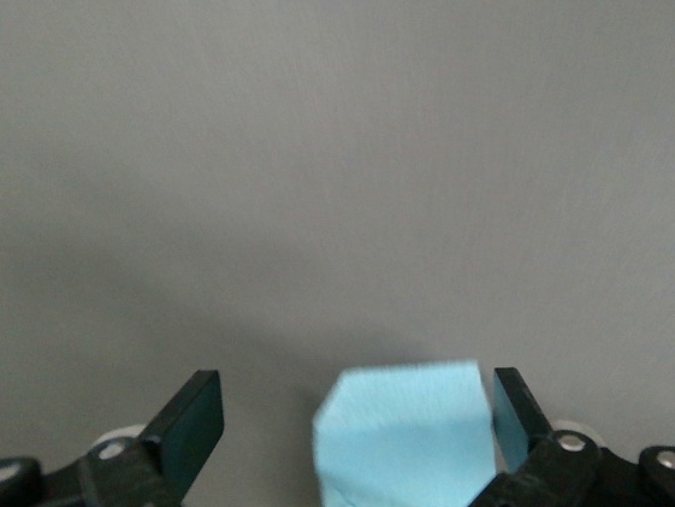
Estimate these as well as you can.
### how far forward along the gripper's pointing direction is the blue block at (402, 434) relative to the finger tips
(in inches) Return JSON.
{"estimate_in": 0.7}

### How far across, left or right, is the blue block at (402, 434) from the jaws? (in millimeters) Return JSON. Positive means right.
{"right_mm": 16}

